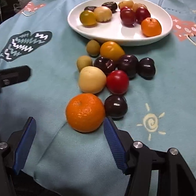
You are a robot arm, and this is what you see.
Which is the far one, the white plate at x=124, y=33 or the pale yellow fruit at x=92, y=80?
the white plate
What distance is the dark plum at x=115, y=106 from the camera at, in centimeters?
15 cm
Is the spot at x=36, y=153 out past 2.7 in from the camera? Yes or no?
yes
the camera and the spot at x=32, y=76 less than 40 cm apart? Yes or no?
yes
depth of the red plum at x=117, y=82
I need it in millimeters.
169 mm
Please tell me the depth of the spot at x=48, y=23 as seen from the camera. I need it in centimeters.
32 cm
